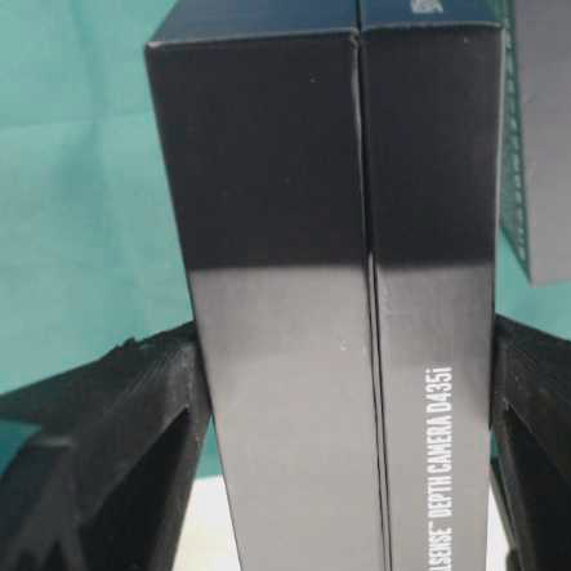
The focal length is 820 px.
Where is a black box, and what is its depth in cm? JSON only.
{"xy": [432, 54], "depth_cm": 11.8}
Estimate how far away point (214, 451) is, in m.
0.50
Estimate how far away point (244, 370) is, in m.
0.15
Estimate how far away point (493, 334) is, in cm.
14.6
